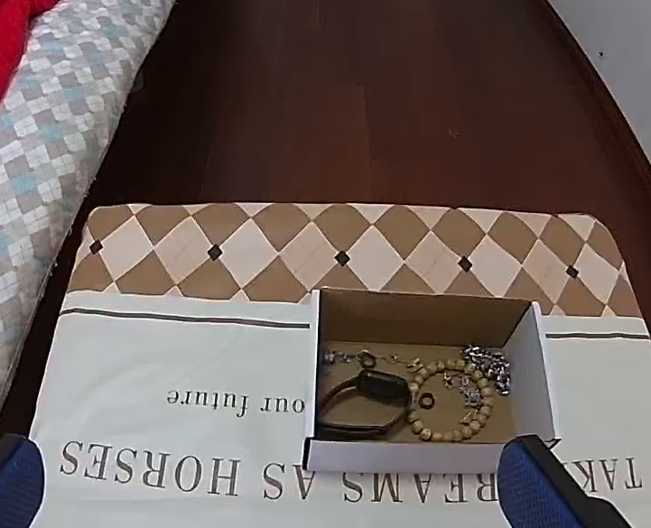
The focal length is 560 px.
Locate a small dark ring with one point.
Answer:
(424, 402)

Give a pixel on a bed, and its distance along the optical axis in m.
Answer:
(48,134), 0.608 m

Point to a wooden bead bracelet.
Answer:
(472, 423)

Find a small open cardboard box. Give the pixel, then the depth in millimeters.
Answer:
(540, 378), 395 millimeters

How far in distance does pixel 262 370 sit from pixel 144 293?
134mm

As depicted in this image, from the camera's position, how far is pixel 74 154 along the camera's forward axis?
0.62 meters

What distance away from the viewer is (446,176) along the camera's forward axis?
4.176 ft

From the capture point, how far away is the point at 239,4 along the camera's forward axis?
1.77 meters

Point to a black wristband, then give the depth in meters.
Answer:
[368, 401], 0.437 meters

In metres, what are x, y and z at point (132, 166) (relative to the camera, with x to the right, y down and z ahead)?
(-0.449, -0.231, 1.230)

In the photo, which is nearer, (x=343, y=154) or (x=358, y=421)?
(x=358, y=421)

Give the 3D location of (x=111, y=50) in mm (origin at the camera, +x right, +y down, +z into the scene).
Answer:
(-321, -330, 759)

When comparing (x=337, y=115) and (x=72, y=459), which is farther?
(x=337, y=115)

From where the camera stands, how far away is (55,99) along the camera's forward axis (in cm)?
64.4

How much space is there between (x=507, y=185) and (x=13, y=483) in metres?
1.30

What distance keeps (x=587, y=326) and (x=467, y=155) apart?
89.7cm

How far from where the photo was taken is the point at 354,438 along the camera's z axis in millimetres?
410

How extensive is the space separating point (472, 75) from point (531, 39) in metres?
0.43

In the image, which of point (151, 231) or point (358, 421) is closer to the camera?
point (358, 421)

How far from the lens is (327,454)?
366 mm

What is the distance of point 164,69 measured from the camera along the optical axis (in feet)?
4.87

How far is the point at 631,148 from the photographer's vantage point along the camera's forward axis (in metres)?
1.34
